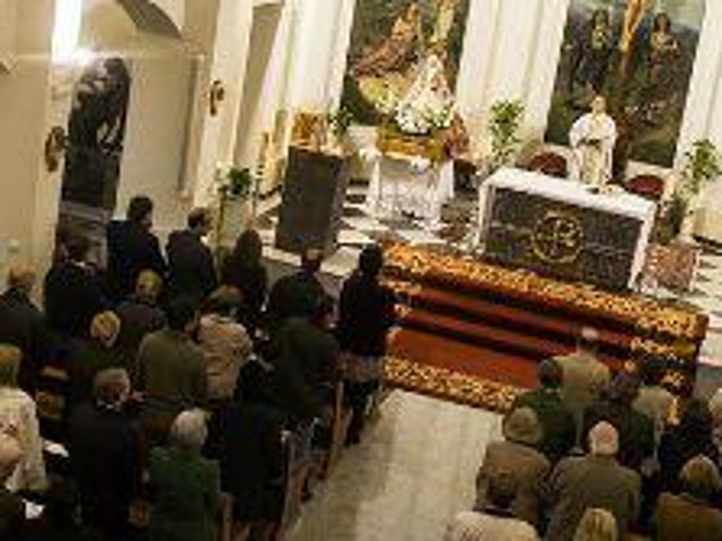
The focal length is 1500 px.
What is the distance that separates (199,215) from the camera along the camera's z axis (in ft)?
38.9

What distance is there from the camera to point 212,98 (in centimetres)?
1507

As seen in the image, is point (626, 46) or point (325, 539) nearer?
point (325, 539)

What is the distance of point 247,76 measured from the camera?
60.7 ft

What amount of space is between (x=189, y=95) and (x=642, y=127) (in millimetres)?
8118

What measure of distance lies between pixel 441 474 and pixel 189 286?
249 cm

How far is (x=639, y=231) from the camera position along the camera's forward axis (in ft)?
54.6

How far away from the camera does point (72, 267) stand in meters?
10.9

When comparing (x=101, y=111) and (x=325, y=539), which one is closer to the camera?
(x=325, y=539)

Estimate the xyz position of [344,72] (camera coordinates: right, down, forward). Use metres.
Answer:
(-0.22, -2.73, 20.56)

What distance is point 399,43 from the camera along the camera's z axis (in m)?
20.6

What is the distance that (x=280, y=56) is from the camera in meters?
18.9

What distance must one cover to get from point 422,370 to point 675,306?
3788mm

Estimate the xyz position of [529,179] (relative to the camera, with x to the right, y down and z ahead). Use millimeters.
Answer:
(1916, -1037, 17006)

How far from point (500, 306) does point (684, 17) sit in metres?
6.47

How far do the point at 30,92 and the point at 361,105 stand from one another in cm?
928

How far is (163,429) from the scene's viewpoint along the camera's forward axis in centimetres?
940

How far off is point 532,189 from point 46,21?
6.79m

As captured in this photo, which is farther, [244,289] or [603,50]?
[603,50]

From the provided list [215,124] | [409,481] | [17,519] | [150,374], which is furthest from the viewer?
[215,124]

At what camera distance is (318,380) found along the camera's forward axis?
10.7 m

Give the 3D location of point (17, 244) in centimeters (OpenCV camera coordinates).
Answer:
(-281, -22, 1225)

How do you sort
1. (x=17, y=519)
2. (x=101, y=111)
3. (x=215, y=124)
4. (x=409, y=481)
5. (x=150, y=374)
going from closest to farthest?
(x=17, y=519) < (x=150, y=374) < (x=409, y=481) < (x=215, y=124) < (x=101, y=111)
